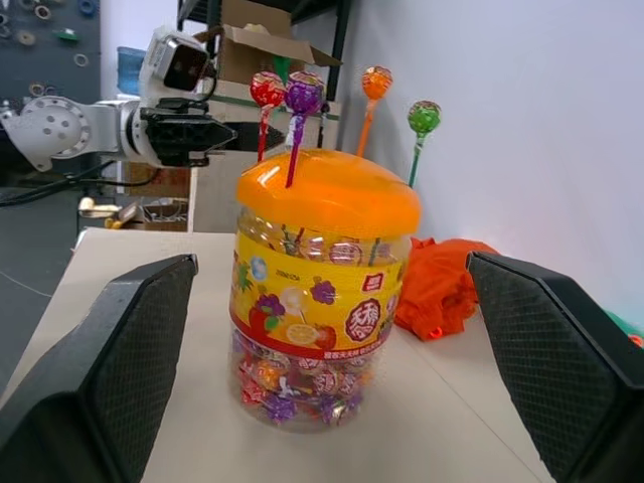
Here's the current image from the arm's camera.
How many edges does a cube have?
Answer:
Twelve edges
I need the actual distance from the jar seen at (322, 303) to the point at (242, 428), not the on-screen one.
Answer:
~132 millimeters
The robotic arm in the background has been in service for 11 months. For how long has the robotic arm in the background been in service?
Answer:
The robotic arm has been in service for 11 months.
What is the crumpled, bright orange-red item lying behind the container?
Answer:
A piece of fabric
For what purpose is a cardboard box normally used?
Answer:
Storing or transporting goods
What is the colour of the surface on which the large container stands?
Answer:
White or off-white
